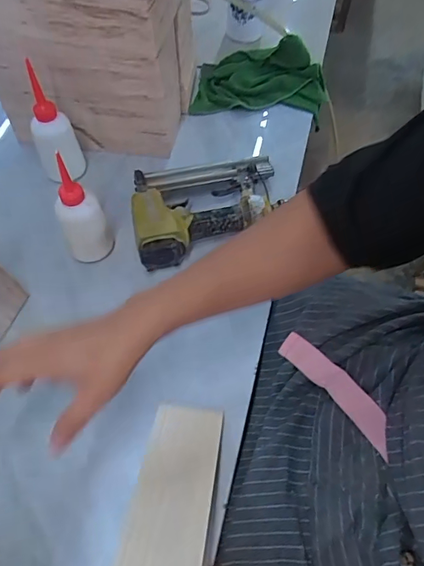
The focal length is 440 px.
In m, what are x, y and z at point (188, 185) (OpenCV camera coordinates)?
(-0.034, -0.143, 0.651)

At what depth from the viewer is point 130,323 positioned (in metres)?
0.373

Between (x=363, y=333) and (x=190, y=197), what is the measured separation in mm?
322

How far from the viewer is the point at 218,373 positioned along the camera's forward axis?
1.753ft

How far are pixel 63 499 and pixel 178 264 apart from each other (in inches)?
12.22

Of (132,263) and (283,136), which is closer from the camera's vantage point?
(132,263)

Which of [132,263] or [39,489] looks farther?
[132,263]

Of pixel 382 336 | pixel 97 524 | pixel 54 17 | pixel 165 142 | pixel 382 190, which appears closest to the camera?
pixel 382 190

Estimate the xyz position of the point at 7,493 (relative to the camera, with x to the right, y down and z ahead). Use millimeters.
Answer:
(-211, 218, 450)

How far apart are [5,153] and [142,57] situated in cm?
27.5

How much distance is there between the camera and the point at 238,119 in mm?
786

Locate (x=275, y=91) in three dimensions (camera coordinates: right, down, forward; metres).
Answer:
(0.115, -0.342, 0.793)

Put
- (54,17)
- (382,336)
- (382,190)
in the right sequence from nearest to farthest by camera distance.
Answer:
(382,190), (382,336), (54,17)

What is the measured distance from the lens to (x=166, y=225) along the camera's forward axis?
0.579m

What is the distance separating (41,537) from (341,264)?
0.398 meters

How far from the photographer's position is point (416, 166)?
35.0 cm

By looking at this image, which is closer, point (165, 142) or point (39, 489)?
point (39, 489)

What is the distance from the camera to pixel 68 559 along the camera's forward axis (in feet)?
1.365

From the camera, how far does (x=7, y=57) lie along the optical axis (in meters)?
0.623

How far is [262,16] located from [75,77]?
0.440m

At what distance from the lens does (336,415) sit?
455mm

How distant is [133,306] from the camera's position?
37.9cm

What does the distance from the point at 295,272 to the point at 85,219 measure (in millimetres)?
271
